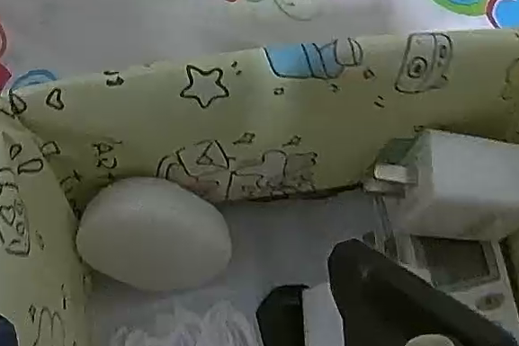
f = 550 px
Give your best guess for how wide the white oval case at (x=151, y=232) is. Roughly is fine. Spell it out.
Five centimetres
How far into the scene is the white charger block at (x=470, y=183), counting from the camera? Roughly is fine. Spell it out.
Seventeen centimetres
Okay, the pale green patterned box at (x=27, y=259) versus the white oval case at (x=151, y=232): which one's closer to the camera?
The pale green patterned box
